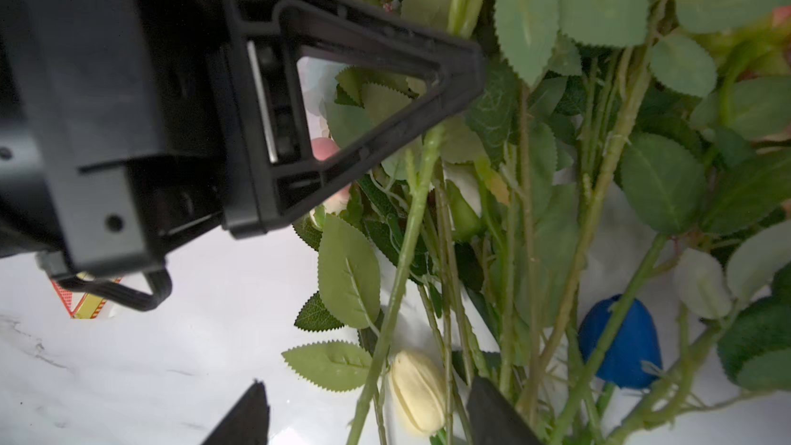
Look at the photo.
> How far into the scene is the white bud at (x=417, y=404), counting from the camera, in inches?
6.9 inches
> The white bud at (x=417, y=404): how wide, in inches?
1.2 inches
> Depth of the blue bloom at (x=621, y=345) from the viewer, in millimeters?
154 millimeters
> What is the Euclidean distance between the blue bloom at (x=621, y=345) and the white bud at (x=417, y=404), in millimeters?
105 millimeters
